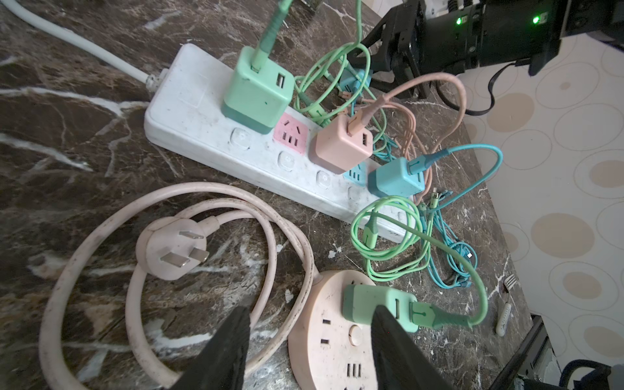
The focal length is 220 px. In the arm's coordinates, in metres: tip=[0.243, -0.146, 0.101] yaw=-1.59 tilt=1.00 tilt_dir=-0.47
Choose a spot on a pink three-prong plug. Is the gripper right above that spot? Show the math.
Pink three-prong plug: pixel (172, 246)
Spot straight below the gripper: (236, 309)
Offset right in the image ≈ -0.052 m
Offset up in the image ≈ 0.035 m
Image right, in the arm's axes = (cos(yaw), sin(yaw)) = (cos(-1.59), sin(-1.59)) = (-0.019, -1.000)
Image up, in the arm's axes = (-sin(yaw), cos(yaw)) = (1.000, -0.019)
Move = offset right · image right + offset up · image up = -0.052 · (-0.019, -1.000) + 0.035 · (1.000, -0.019) = (0.036, 0.051) m
New position = tip + move = (0.243, -0.146) + (0.036, 0.051) = (0.279, -0.095) m
Length of the move = √(0.036² + 0.051²) = 0.062 m
Lined up (within 0.02 m)? 0.062 ≥ 0.02, so no
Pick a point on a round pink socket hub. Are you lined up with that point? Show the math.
Round pink socket hub: pixel (324, 340)
Spot straight below the gripper: (236, 309)
Offset right in the image ≈ 0.061 m
Offset up in the image ≈ -0.021 m
Image right, in the arm's axes = (cos(yaw), sin(yaw)) = (cos(-1.59), sin(-1.59)) = (-0.019, -1.000)
Image up, in the arm's axes = (-sin(yaw), cos(yaw)) = (1.000, -0.019)
Move = offset right · image right + offset up · image up = 0.061 · (-0.019, -1.000) + (-0.021) · (1.000, -0.019) = (-0.022, -0.061) m
New position = tip + move = (0.243, -0.146) + (-0.022, -0.061) = (0.221, -0.207) m
Length of the move = √((-0.022)² + (-0.061)²) = 0.065 m
Lined up (within 0.02 m)? 0.065 ≥ 0.02, so no
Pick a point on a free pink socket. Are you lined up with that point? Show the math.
Free pink socket: pixel (292, 132)
Spot straight below the gripper: (236, 309)
Offset right in the image ≈ 0.024 m
Offset up in the image ≈ 0.141 m
Image right, in the arm's axes = (cos(yaw), sin(yaw)) = (cos(-1.59), sin(-1.59)) = (-0.019, -1.000)
Image up, in the arm's axes = (-sin(yaw), cos(yaw)) = (1.000, -0.019)
Move = offset right · image right + offset up · image up = 0.024 · (-0.019, -1.000) + 0.141 · (1.000, -0.019) = (0.141, -0.027) m
New position = tip + move = (0.243, -0.146) + (0.141, -0.027) = (0.384, -0.173) m
Length of the move = √(0.141² + (-0.027)²) = 0.144 m
Lined up (within 0.02 m)? 0.144 ≥ 0.02, so no
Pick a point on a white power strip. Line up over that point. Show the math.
White power strip: pixel (188, 101)
Spot straight below the gripper: (236, 309)
Offset right in the image ≈ -0.062 m
Offset up in the image ≈ 0.130 m
Image right, in the arm's axes = (cos(yaw), sin(yaw)) = (cos(-1.59), sin(-1.59)) = (-0.019, -1.000)
Image up, in the arm's axes = (-sin(yaw), cos(yaw)) = (1.000, -0.019)
Move = offset right · image right + offset up · image up = -0.062 · (-0.019, -1.000) + 0.130 · (1.000, -0.019) = (0.131, 0.060) m
New position = tip + move = (0.243, -0.146) + (0.131, 0.060) = (0.374, -0.086) m
Length of the move = √(0.131² + 0.060²) = 0.144 m
Lined up before the move (within 0.02 m)? 0.144 ≥ 0.02, so no
